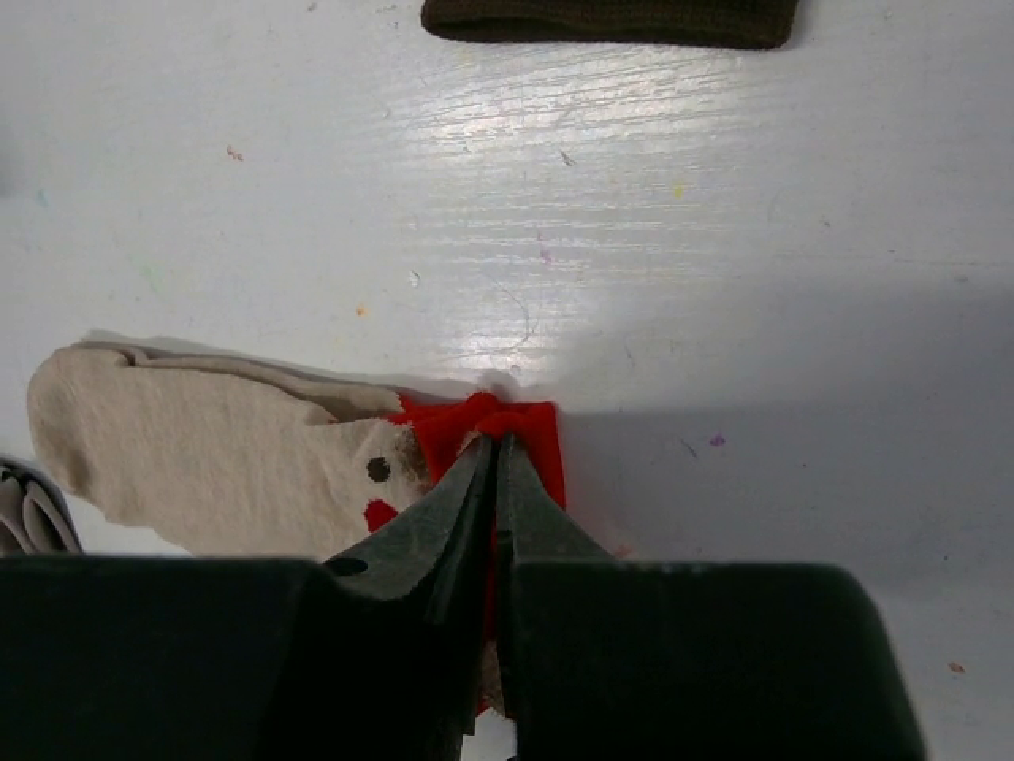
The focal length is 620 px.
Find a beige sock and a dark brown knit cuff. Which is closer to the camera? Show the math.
Beige sock: pixel (233, 455), depth ≈ 20.6 cm
Dark brown knit cuff: pixel (754, 24), depth ≈ 10.0 cm
Compare the depths: 10.0 < 20.6
Answer: dark brown knit cuff
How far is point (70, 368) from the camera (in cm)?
23.8
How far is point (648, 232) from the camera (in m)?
0.126
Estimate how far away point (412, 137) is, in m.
0.143
